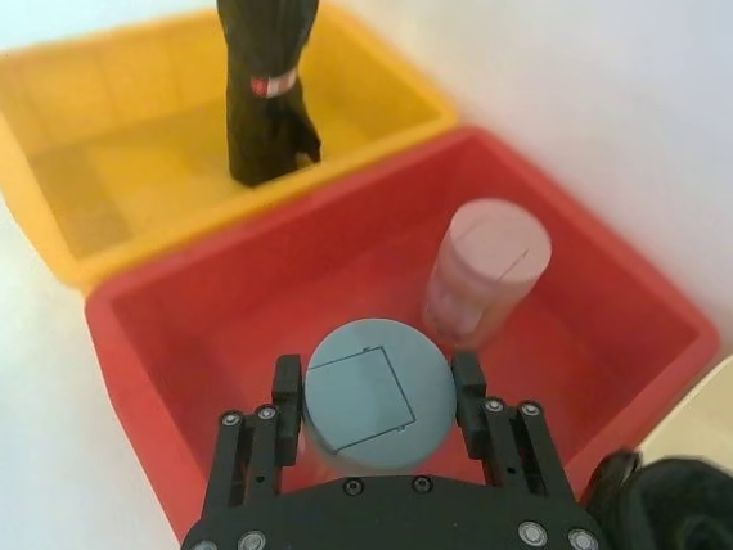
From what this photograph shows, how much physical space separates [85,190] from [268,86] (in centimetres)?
14.8

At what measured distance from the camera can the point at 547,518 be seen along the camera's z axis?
10.6cm

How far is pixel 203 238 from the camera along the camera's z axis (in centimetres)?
23.1

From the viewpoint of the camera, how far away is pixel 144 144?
13.76 inches

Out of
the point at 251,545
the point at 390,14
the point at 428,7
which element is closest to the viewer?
the point at 251,545

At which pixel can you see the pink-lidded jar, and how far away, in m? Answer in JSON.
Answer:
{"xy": [485, 269], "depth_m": 0.229}

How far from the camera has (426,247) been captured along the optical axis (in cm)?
32.7

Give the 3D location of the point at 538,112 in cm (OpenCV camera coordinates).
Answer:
(10.1, -9.6, 29.7)

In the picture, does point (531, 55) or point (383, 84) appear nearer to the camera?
point (531, 55)

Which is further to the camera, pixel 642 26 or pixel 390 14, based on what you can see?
pixel 390 14

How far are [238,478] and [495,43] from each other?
0.274m

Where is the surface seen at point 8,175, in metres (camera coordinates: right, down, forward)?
(-0.172, -0.048, 0.237)

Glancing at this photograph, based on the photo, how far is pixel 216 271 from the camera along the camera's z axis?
0.783 ft

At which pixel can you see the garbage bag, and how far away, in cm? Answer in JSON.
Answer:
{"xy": [264, 70], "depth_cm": 25.9}

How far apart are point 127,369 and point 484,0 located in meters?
0.269

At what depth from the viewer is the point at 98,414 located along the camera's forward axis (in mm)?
248

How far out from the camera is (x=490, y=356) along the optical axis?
0.292 m

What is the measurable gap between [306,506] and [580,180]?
0.255 m

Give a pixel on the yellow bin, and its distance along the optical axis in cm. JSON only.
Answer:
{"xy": [85, 172], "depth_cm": 32.9}

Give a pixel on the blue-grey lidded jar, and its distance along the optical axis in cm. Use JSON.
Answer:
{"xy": [378, 396], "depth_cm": 16.3}

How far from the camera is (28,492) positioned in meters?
0.228
